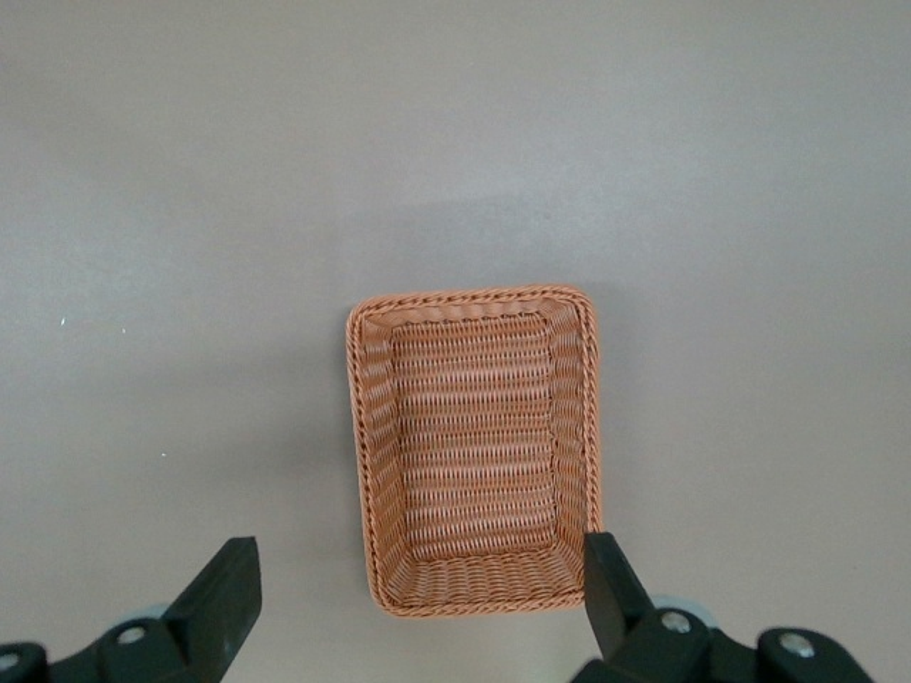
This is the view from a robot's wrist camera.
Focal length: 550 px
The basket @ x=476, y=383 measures 24.0 centimeters across.
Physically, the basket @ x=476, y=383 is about 33.6 centimeters in length.
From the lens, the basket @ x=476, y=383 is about 59.8 centimeters away.
